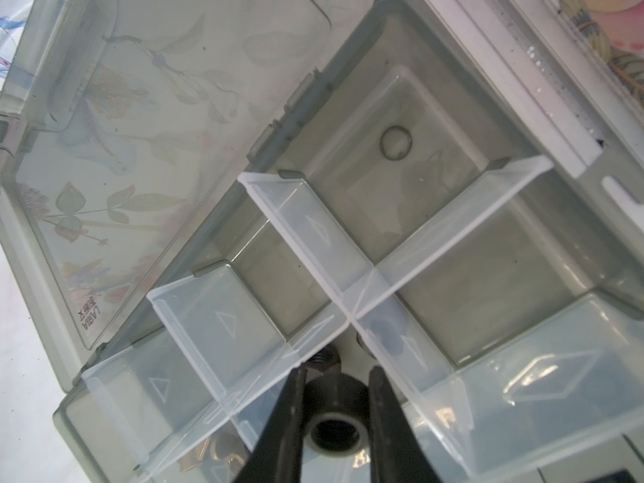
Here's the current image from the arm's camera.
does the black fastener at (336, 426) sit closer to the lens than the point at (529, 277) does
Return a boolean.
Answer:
true
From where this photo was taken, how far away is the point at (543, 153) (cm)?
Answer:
7.1 centimeters
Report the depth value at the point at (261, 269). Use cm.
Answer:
16.9 centimeters
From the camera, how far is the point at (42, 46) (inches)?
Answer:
7.6 inches
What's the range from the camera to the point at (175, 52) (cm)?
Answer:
16.0 centimeters
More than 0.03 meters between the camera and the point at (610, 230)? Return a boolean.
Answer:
true
